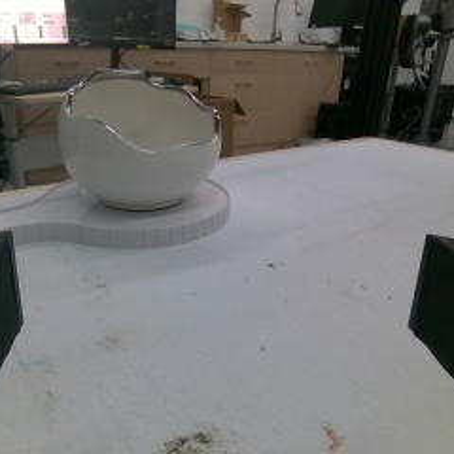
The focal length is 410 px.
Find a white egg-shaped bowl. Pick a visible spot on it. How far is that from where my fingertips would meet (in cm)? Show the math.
Where the fingertips would meet: pixel (209, 254), depth ≈ 11.4 cm
White egg-shaped bowl: pixel (139, 131), depth ≈ 38.2 cm
Ahead = object depth − fingertip depth = 38.2 − 11.4 = 26.8 cm
Right of the fingertips ≈ -4.2 cm
Down from the fingertips ≈ -9.6 cm
Total distance = √(ahead² + right² + down²) = √(26.8² + (-4.2)² + (-9.6)²) = 28.8 cm
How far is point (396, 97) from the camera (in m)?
3.556
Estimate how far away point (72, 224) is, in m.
0.313
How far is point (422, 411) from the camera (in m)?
0.167
